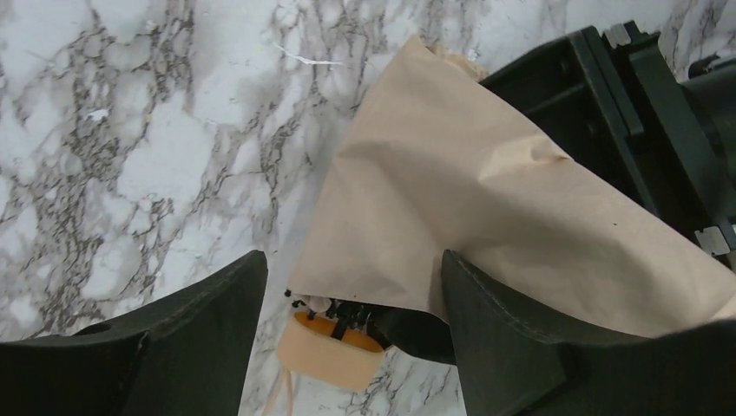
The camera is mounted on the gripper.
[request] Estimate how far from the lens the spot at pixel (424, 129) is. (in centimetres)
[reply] It's about 14.2 centimetres away.
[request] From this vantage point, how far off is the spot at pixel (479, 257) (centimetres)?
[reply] Around 12.6 centimetres.
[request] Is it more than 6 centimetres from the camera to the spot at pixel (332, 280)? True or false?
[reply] True.
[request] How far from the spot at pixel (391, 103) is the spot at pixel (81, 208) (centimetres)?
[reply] Somewhere around 17.5 centimetres.
